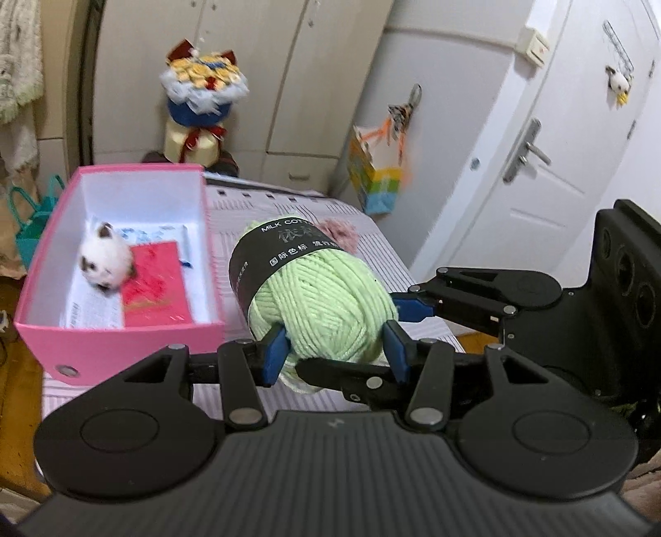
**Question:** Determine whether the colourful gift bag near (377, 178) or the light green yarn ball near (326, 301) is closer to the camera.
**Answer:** light green yarn ball

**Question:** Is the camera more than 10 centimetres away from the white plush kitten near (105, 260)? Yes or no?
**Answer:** Yes.

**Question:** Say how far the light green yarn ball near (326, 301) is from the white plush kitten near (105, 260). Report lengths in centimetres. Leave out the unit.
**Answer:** 29.7

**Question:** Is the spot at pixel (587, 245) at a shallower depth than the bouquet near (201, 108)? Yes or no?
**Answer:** No.

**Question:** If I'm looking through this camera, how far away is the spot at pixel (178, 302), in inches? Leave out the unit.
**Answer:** 13.9

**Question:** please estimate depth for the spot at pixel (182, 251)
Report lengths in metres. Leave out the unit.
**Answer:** 0.416

